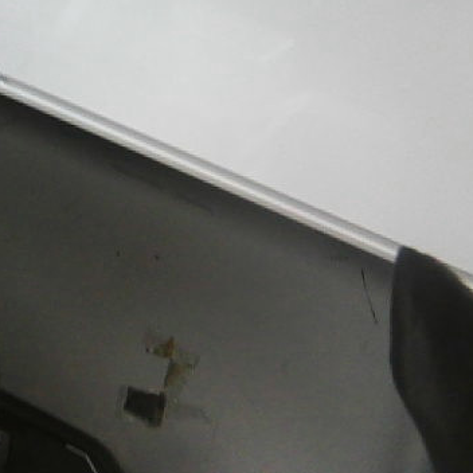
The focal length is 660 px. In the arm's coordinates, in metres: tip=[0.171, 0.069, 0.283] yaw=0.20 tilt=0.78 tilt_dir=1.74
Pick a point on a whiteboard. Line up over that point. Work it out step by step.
Whiteboard: at (360, 32)
Going straight down, the gripper lands at: (185, 430)
Gap right in the image ≈ 0.107 m
Gap up in the image ≈ 0.205 m
Image right, in the arm's axes = (cos(yaw), sin(yaw)) = (cos(0.20), sin(0.20)) = (0.980, 0.199)
Image up, in the arm's axes = (-sin(yaw), cos(yaw)) = (-0.199, 0.980)
Move = gap right × image right + gap up × image up = 0.107 × (0.980, 0.199) + 0.205 × (-0.199, 0.980) = (0.064, 0.222) m
New position = tip + move = (0.171, 0.069) + (0.064, 0.222) = (0.235, 0.291) m
Distance to move = √(0.064² + 0.222²) = 0.231 m
Lined up already (within 0.02 m)? 0.231 ≥ 0.02, so no
